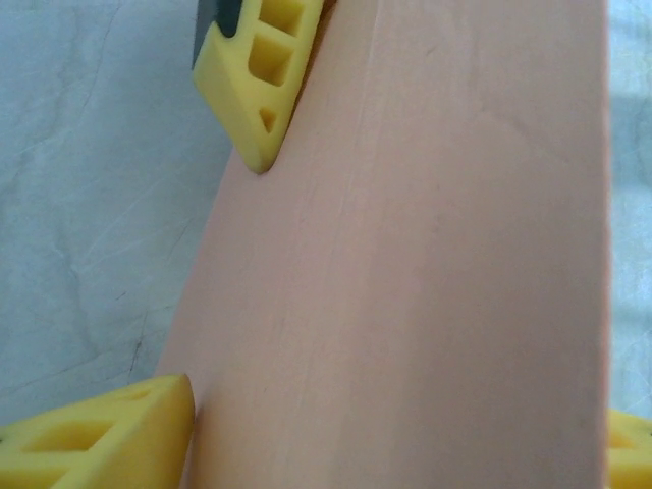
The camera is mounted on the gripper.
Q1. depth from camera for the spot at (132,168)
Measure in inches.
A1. 7.7

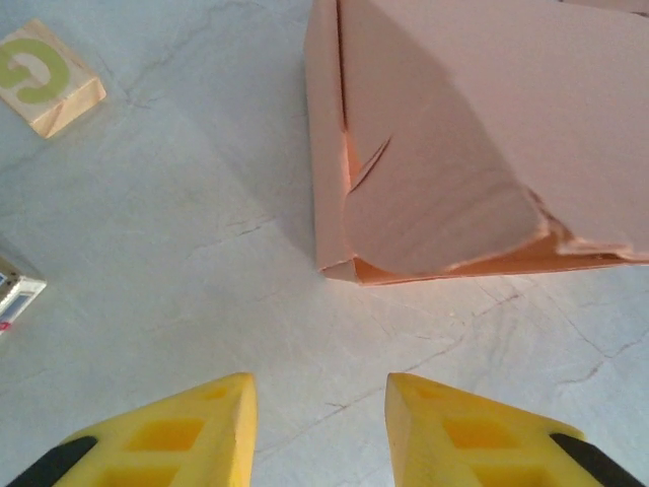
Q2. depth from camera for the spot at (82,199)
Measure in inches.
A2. 5.9

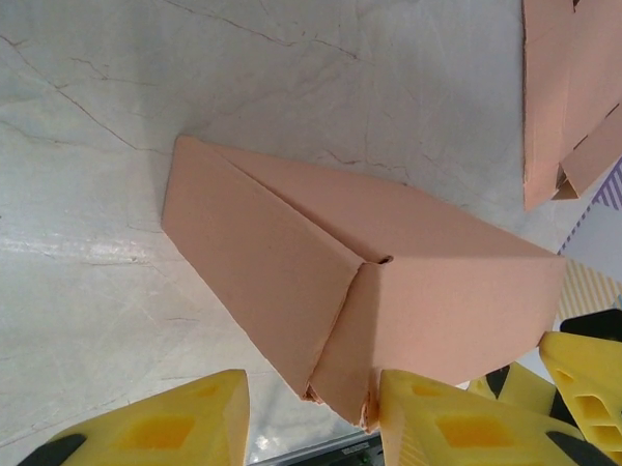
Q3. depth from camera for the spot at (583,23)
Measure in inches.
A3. 10.8

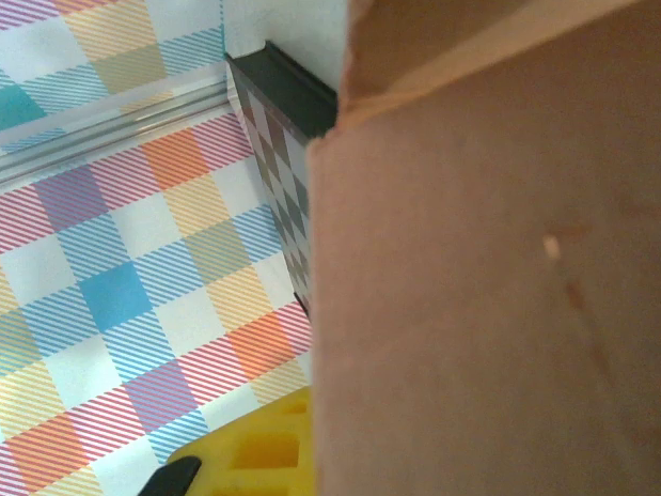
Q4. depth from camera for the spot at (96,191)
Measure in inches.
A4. 26.6

